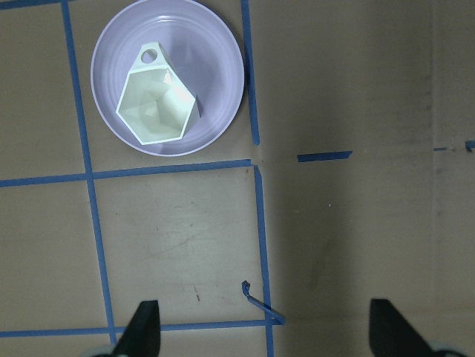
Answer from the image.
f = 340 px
the whole plate near [223, 74] offset above or below gripper aim (wrist camera) ... Up by 6 inches.
the whole plate near [223, 74] left or right of hand ... Left.
the whole plate near [223, 74] depth estimate ... 18 inches.
